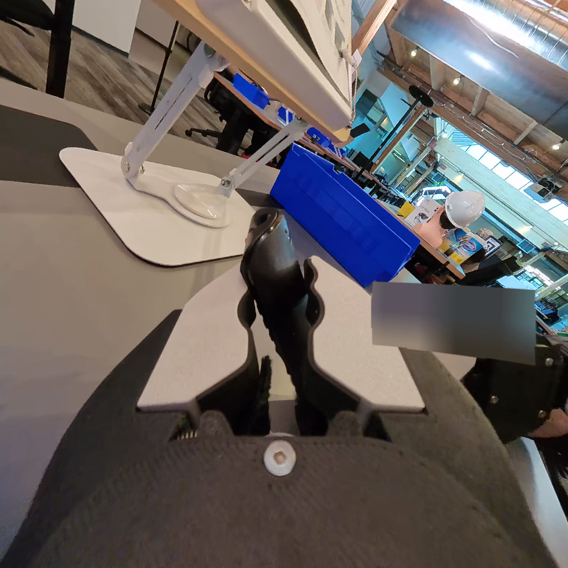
At what distance from the camera does the spot at 165,283 appear? -> About 20.4 cm
How big is the depth gap between the spot at 550,4 and the spot at 482,427? -> About 269.5 cm
Which is the more distant of the spot at 299,46 and the spot at 58,125? -> The spot at 58,125
Calculate the distance from the spot at 482,427 to the spot at 141,317. -> About 18.1 cm
depth from camera for the spot at 141,317 -> About 17.2 cm
How far away from the viewer does the spot at 23,238 sit? -> About 16.2 cm
